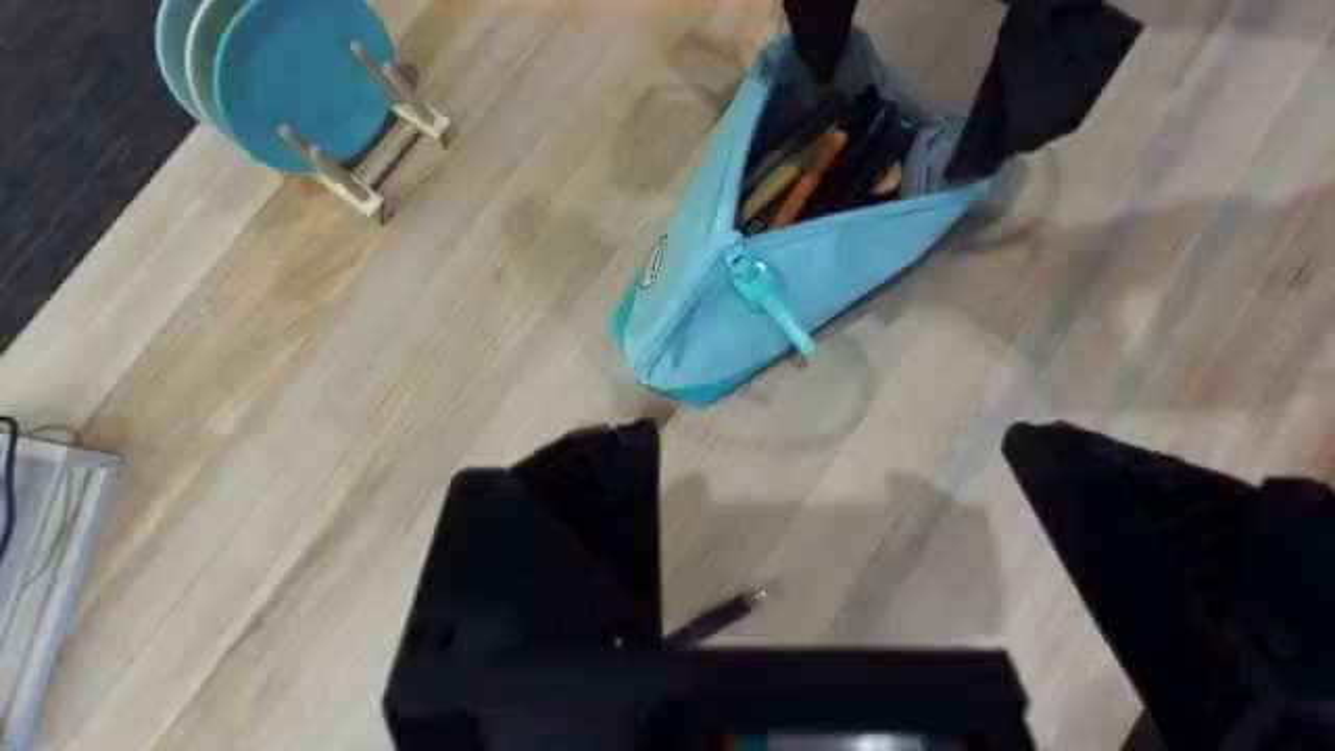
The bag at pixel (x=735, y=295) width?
about 11.4 cm
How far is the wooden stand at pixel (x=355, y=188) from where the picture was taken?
about 48.2 cm
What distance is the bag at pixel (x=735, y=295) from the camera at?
about 38.6 cm
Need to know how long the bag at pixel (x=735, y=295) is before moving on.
about 22.2 cm
